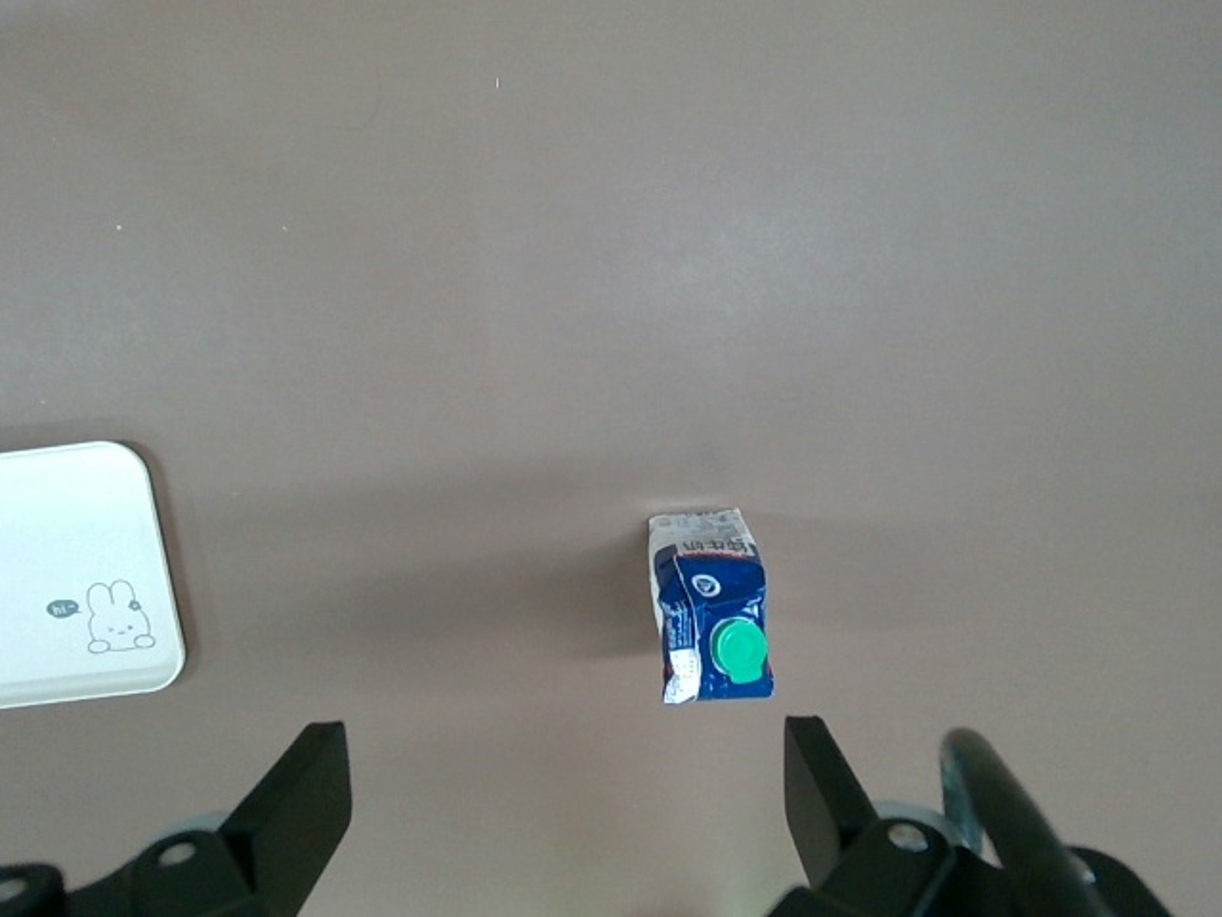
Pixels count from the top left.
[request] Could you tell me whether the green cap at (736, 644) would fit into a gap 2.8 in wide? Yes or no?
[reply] yes
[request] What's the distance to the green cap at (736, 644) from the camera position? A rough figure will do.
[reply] around 17 in
